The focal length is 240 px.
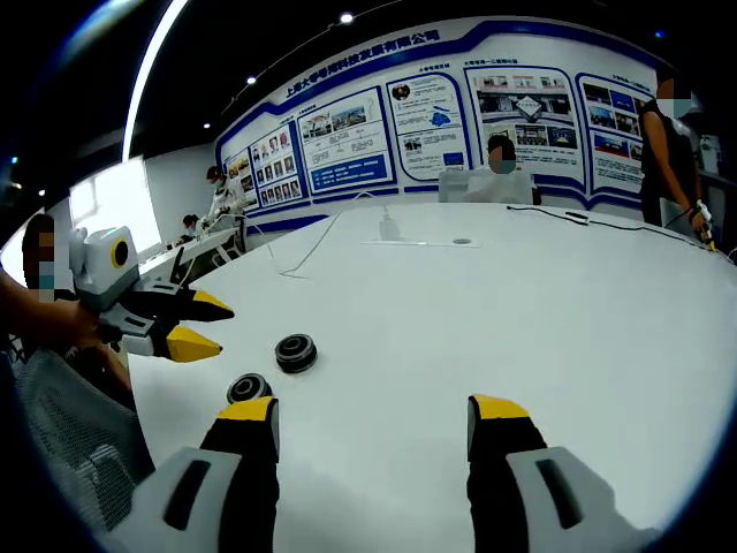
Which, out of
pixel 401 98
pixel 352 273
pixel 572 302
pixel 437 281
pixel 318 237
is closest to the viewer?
pixel 572 302

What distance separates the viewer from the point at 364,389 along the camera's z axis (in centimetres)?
19.1

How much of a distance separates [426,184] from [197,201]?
373.2 centimetres

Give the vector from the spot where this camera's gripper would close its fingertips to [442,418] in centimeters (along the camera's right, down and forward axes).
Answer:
(4.6, 3.4, 2.6)

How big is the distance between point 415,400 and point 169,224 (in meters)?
4.41

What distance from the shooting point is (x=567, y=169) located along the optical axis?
1.36 m

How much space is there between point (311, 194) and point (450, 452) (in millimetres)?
3069

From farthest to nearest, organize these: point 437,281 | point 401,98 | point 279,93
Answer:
point 279,93 > point 401,98 > point 437,281

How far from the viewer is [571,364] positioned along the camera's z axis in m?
0.16

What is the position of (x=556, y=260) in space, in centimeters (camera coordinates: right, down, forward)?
(32.6, -4.4, 34.2)

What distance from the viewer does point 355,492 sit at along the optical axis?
0.360ft

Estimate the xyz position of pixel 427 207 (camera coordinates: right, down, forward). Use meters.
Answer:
(0.226, -0.323, 0.958)

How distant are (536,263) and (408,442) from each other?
361mm

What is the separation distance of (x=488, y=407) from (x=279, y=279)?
46.2 centimetres

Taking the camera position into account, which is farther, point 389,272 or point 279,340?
point 389,272

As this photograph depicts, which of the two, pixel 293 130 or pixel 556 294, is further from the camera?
pixel 293 130

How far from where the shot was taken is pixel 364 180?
2.40 meters

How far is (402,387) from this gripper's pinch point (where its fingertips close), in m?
0.07

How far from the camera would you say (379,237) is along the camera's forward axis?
61.4cm

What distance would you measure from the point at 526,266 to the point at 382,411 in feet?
1.07

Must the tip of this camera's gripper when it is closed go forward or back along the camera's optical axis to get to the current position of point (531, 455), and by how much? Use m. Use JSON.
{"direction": "back", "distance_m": 0.075}

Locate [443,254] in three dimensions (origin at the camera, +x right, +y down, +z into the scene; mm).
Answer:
(134, -60, 448)

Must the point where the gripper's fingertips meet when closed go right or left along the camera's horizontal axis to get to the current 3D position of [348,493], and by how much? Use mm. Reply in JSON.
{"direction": "left", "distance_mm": 19}

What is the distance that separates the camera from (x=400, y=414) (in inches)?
6.45

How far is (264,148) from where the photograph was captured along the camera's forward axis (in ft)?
9.16

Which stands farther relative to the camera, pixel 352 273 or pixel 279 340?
pixel 352 273

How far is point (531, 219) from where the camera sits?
613 millimetres
